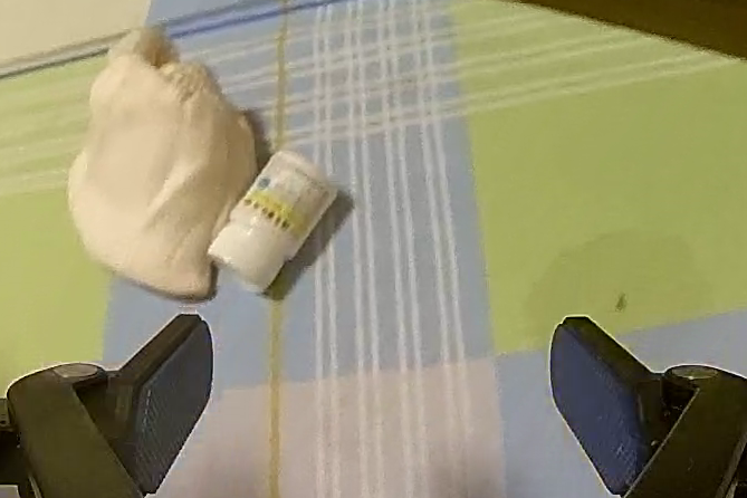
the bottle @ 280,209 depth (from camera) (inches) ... 11
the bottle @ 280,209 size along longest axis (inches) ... 2
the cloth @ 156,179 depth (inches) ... 12
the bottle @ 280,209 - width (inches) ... 1
